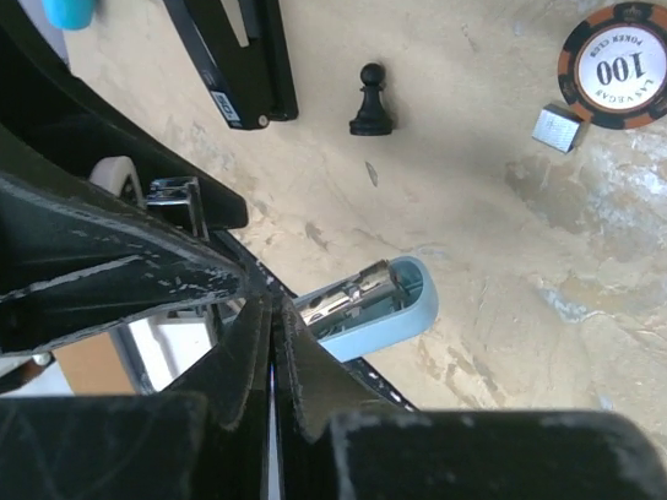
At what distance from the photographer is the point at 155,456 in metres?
0.031

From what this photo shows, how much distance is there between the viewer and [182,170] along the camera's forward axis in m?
0.182

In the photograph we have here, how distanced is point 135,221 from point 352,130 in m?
0.137

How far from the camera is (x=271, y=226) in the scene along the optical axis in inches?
15.25

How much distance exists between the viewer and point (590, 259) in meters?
0.220

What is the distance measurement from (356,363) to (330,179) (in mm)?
136

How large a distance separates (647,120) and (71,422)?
0.196 m

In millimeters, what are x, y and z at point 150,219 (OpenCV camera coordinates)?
(-54, -9, 151)

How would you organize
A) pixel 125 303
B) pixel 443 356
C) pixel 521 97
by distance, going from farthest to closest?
pixel 443 356, pixel 521 97, pixel 125 303

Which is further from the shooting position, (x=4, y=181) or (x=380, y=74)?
(x=380, y=74)

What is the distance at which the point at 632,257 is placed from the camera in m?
0.207

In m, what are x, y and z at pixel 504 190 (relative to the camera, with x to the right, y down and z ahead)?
(0.071, -0.025, 0.233)

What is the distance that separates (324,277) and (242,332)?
0.837 feet

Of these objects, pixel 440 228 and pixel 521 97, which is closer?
pixel 521 97

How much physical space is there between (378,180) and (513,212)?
0.077 meters

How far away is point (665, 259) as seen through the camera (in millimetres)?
199

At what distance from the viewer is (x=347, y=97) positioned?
0.906 feet

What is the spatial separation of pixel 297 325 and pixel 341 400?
0.126 feet

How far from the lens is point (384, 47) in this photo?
0.805 feet

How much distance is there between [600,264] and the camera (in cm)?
21.7

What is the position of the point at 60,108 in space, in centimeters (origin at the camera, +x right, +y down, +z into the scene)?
(-8.7, -4.5, 16.0)

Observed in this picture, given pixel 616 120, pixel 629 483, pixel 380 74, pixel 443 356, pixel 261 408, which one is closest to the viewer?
pixel 629 483

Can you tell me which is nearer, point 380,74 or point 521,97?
point 521,97
